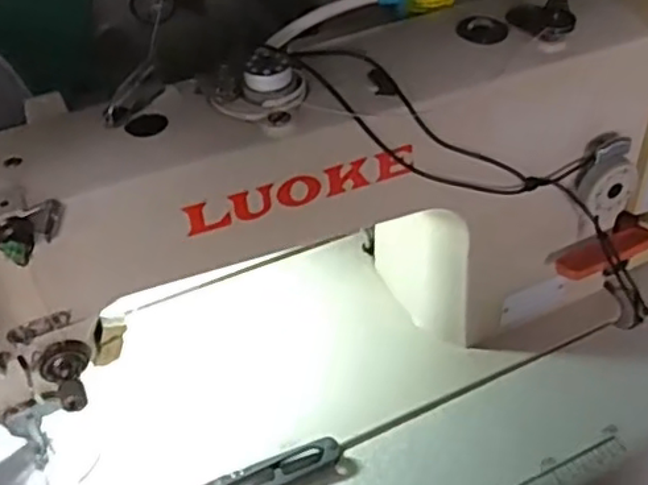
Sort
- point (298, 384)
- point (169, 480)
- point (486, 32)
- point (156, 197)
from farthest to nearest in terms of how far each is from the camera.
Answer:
point (298, 384)
point (169, 480)
point (486, 32)
point (156, 197)

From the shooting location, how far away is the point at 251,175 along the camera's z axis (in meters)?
0.393

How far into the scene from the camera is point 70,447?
1.695ft

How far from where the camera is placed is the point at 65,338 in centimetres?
40.8

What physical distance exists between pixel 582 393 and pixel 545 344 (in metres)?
0.046

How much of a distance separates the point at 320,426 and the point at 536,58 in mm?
270

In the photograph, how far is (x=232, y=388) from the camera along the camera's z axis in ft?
1.808

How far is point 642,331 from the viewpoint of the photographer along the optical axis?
0.562 m

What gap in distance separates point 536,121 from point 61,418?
0.362 m

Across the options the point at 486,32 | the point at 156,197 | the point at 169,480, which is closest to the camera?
the point at 156,197

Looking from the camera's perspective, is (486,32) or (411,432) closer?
(486,32)

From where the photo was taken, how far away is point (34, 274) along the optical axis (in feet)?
1.226

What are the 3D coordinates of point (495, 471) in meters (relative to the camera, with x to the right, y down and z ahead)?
(0.107, 0.142, 0.487)

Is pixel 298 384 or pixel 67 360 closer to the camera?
pixel 67 360

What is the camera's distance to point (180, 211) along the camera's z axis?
0.389 m

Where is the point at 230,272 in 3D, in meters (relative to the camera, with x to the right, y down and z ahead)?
(-0.073, 0.023, 0.618)

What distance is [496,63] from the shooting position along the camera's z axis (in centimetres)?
43.0

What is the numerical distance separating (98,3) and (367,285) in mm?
2257

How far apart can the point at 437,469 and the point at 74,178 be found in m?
0.283

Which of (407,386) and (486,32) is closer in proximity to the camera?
(486,32)

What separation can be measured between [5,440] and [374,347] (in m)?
0.251

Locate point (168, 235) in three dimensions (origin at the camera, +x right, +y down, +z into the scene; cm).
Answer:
(-7.7, -0.4, 39.3)

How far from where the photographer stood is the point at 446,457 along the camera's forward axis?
0.500 meters
